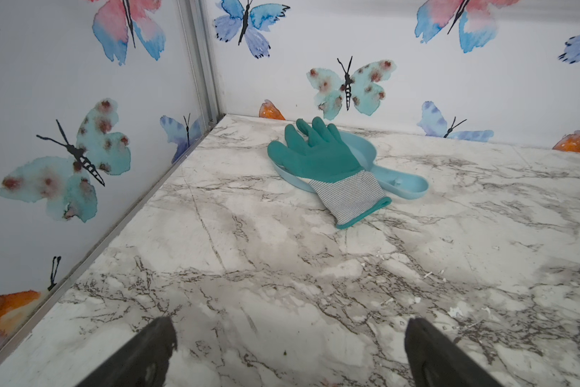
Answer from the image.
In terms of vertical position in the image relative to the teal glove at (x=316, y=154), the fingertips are further down.
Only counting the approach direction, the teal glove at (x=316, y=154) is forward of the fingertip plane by 25 cm.
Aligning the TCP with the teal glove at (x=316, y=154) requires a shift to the right.
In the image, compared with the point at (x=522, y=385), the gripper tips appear higher.
